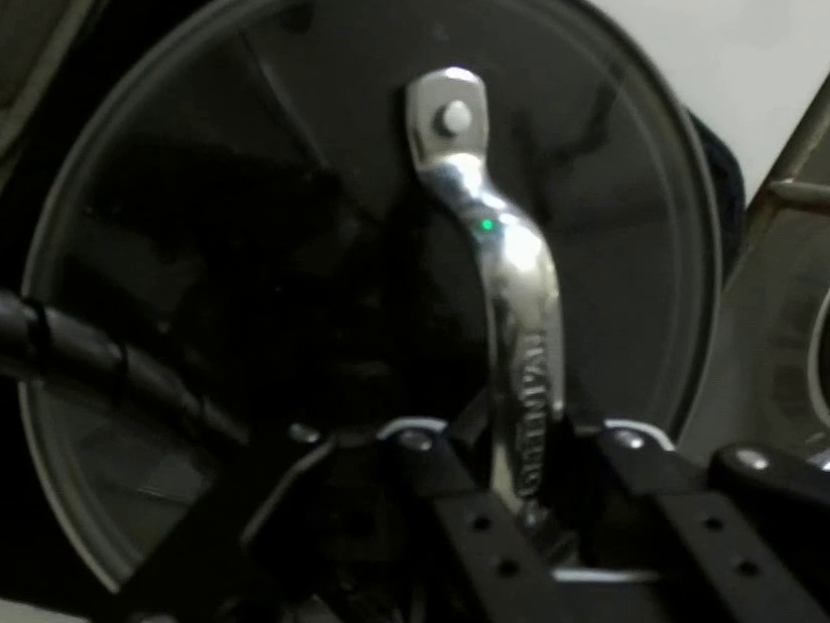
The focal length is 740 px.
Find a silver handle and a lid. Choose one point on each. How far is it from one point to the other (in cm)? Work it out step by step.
Silver handle: at (446, 111), depth: about 14.1 cm
Lid: at (249, 240), depth: about 15.1 cm
Difference across the image: about 4.6 cm
Depth difference = 15.1 - 14.1 = 1.0 cm
Total distance = sqrt(difference across the image^2 + depth difference^2) = sqrt(4.6^2 + 1.0^2) = 4.7 cm
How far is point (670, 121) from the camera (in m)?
0.18
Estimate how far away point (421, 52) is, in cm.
15.2
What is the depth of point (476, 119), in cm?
14.3
